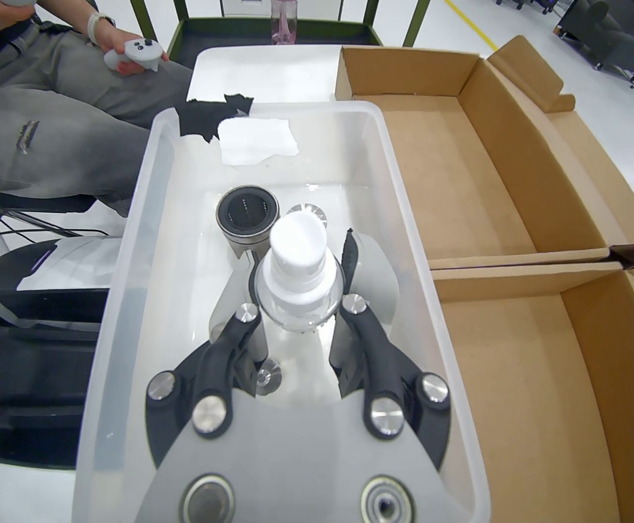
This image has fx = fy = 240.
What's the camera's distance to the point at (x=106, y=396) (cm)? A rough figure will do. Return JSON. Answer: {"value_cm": 12}
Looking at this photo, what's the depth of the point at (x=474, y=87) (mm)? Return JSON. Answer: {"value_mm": 337}
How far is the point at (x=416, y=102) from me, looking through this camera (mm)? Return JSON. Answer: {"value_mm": 363}
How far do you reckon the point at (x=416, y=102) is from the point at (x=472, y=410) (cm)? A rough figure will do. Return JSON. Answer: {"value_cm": 41}
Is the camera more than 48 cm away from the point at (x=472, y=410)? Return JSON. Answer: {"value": false}
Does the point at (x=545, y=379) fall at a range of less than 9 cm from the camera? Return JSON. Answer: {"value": false}
